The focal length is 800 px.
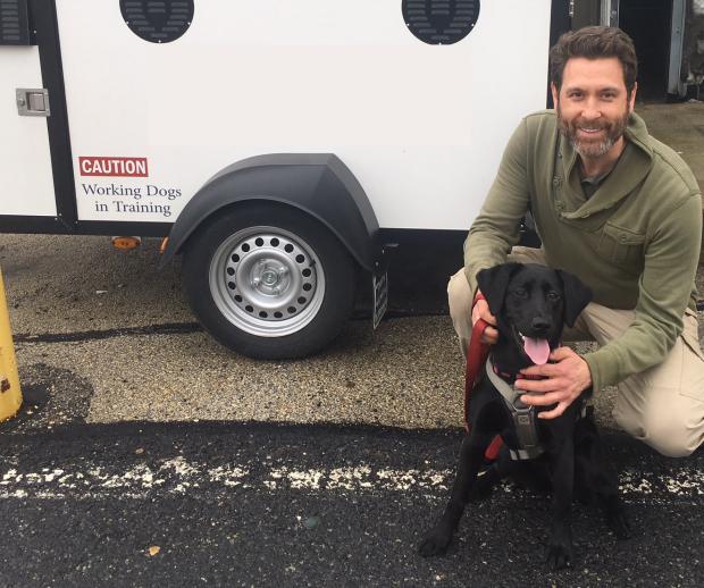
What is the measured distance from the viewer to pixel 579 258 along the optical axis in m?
2.94

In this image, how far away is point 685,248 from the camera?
2.64 meters

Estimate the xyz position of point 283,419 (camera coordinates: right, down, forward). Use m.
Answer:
(-0.30, 0.55, 3.49)

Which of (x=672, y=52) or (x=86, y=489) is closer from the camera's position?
(x=86, y=489)

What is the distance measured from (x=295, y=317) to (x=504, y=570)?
184 cm

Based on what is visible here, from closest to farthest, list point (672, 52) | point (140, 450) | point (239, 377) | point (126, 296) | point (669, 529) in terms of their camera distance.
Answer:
1. point (669, 529)
2. point (140, 450)
3. point (239, 377)
4. point (126, 296)
5. point (672, 52)

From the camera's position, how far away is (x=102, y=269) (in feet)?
17.9

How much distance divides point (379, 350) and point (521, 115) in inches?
54.5

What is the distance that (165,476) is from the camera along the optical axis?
10.0 feet

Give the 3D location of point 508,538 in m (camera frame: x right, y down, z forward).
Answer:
(0.53, 0.82, 2.69)

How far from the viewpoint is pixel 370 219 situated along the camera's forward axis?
381cm

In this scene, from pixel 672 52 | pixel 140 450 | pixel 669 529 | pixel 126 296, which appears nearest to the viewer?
pixel 669 529

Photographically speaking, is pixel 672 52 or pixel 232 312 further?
pixel 672 52

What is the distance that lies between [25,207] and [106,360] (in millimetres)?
887

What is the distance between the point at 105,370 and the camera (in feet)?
12.9

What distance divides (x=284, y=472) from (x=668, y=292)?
1.55m

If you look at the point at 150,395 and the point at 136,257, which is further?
the point at 136,257

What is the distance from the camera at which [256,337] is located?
4.01 meters

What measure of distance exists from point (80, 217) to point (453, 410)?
2.11 m

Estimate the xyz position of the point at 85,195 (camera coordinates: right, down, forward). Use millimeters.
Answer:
(-1340, -494, 4012)

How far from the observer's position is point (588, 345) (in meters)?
4.18

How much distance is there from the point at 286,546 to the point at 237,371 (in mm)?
1403

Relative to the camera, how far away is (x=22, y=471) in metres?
3.10
